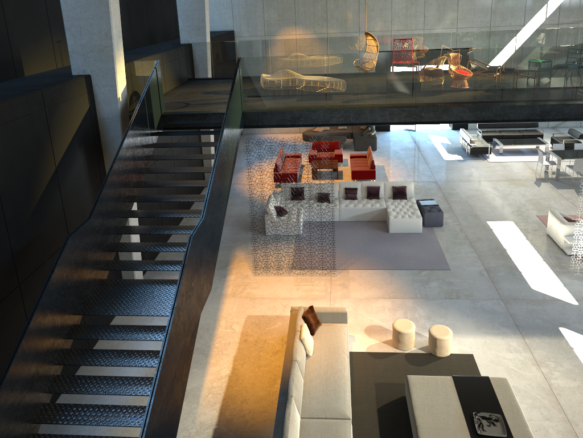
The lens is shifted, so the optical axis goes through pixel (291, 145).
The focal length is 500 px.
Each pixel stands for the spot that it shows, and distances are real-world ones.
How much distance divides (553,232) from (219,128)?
8.61 metres

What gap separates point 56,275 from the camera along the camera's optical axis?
6546mm

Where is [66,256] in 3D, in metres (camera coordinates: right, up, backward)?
(-3.06, -1.50, -6.80)

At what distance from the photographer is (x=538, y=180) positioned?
53.9 ft

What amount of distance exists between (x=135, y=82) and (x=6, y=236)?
1603 cm

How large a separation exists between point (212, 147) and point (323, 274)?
7151mm

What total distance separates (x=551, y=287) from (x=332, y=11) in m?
14.9

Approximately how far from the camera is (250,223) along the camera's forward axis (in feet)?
46.5

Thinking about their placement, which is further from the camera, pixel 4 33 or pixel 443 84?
pixel 443 84

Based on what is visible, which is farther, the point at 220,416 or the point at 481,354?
the point at 481,354

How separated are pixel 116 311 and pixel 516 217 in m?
11.0

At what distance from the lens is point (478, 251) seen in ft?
39.7

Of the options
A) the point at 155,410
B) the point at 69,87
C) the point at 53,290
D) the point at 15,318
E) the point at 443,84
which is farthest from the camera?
the point at 443,84

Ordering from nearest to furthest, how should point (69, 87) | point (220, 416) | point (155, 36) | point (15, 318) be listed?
point (15, 318) → point (220, 416) → point (69, 87) → point (155, 36)

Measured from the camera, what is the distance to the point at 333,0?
71.5 ft

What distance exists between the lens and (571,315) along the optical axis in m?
9.57

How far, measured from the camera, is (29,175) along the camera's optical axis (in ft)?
24.4

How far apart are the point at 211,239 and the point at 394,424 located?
381 cm

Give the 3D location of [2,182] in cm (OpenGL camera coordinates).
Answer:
(-396, -50, -684)

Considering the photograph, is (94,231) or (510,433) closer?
(510,433)

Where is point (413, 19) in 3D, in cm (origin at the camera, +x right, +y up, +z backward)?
(529, 551, -2173)

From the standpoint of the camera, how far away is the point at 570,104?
9863 millimetres

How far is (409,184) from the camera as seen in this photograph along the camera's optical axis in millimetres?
14393
